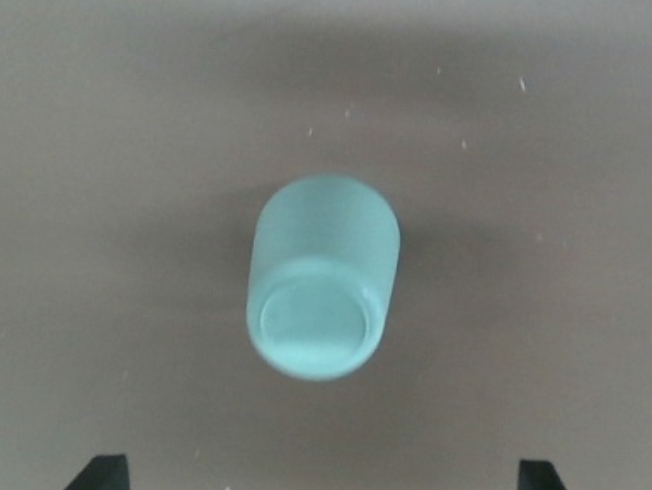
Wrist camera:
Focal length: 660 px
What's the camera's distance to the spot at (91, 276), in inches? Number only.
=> 14.2
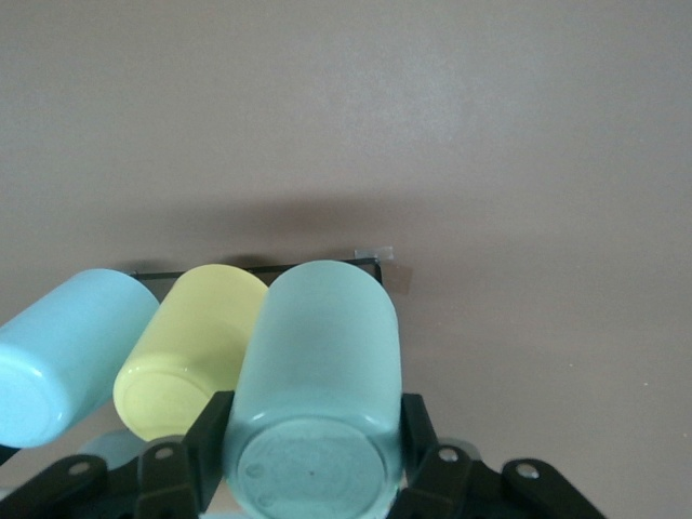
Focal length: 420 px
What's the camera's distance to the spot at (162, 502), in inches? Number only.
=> 3.5
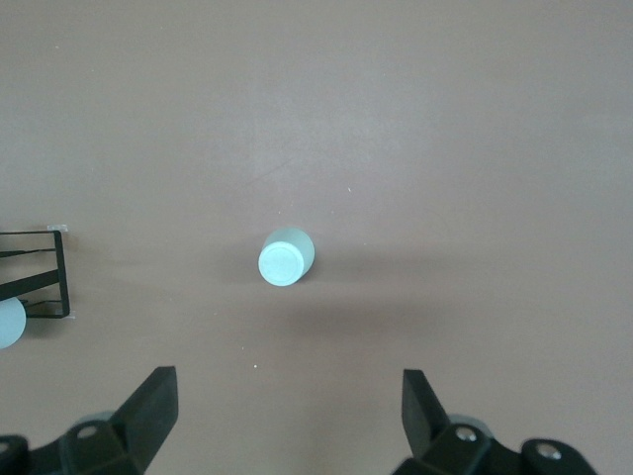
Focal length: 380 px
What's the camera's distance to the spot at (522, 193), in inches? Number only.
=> 20.9
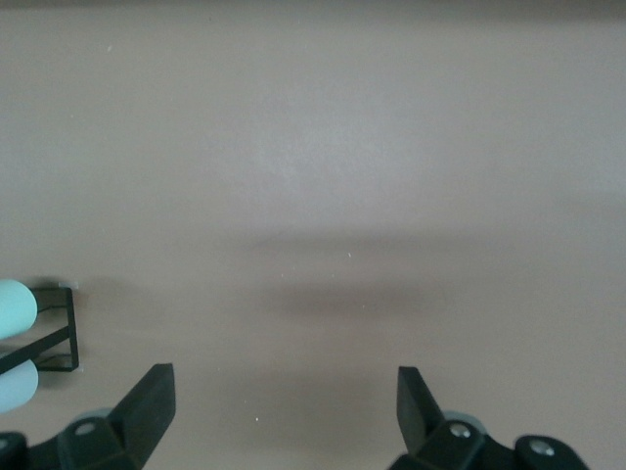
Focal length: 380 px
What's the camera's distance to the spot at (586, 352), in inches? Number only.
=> 22.1
